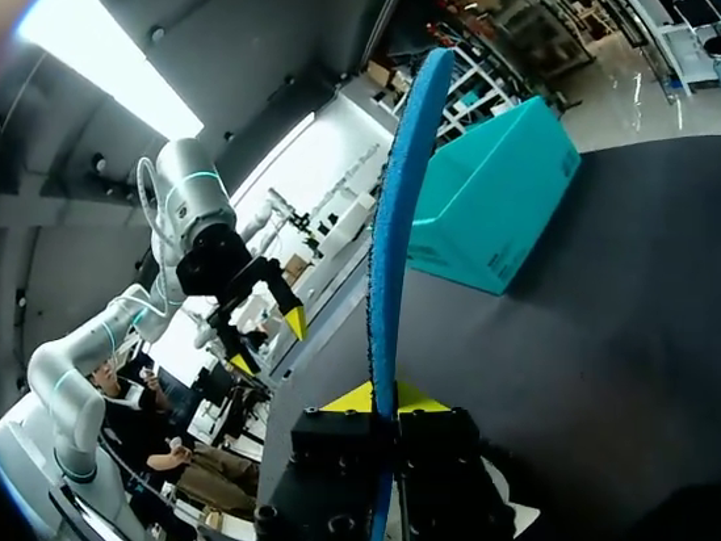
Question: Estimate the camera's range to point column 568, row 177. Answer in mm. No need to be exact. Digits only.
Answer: 328

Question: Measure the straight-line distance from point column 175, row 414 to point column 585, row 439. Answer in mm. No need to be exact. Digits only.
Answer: 2899

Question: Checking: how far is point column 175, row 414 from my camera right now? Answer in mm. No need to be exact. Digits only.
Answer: 1908

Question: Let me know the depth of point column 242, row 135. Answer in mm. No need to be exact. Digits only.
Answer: 4195

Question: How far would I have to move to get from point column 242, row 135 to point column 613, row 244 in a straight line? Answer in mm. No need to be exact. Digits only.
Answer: 5233

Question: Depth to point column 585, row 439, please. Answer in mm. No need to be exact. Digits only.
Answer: 125

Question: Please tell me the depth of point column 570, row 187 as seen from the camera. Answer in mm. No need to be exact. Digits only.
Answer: 324

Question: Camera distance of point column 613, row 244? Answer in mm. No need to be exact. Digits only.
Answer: 204

